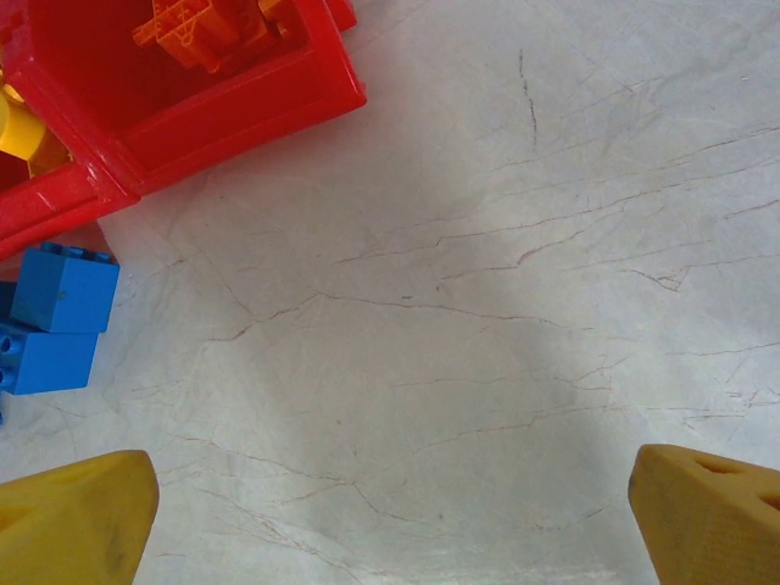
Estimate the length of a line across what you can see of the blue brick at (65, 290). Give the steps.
Actual size ≈ 4.4 cm
Endpoints: (56, 332), (75, 248)
Size in the image = √((75 - 56)² + (332 - 248)²) = 86 px
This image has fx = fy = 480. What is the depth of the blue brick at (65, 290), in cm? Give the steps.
Depth = focal length · actual size / size in the image = 480 · 4.4 / 86 = 24.6 cm
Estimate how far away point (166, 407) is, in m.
0.248
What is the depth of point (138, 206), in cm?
26.5
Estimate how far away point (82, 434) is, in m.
0.265
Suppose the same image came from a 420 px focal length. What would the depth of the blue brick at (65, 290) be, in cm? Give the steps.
Depth = focal length · actual size / size in the image = 420 · 4.4 / 86 = 21.5 cm
